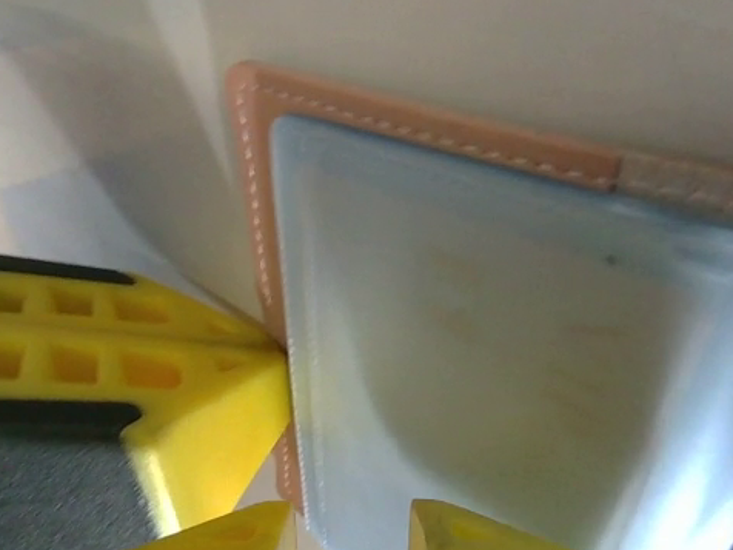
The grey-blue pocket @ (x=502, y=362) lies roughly 3.8 centimeters from the fingertips.
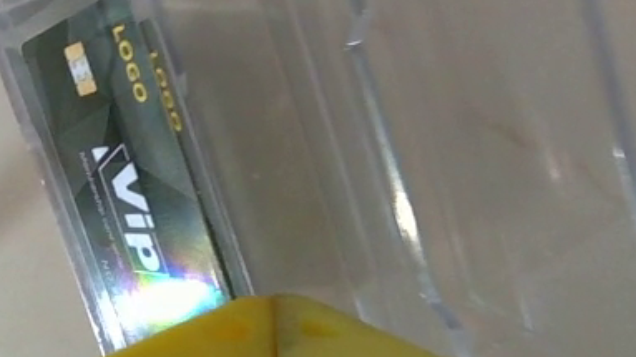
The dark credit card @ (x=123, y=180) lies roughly 5.1 centimeters from the fingertips.
